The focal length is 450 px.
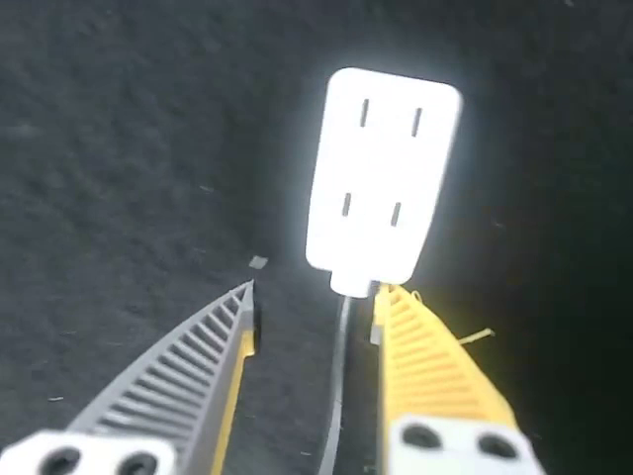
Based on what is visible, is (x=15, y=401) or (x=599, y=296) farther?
(x=15, y=401)

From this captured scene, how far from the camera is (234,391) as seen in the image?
98 mm

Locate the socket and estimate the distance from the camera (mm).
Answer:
(381, 173), 111 mm

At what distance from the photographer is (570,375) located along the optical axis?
0.425 feet

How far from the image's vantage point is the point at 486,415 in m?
0.077

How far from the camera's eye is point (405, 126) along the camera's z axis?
0.355 feet

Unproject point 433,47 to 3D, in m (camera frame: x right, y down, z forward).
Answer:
(0.034, -0.048, 0.118)

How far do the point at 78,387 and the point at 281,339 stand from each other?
0.070m

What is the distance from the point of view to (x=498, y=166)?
122 mm

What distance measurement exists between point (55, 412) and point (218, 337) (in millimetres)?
90

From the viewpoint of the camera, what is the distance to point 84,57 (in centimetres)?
12.7

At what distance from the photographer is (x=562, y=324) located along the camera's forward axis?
5.01 inches

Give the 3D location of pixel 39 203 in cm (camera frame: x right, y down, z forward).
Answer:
(-8.1, -0.8, 13.7)

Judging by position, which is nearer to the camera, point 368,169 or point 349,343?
point 368,169

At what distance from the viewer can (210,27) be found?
123mm

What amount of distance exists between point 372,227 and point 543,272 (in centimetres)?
5.2

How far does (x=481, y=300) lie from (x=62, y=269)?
126mm
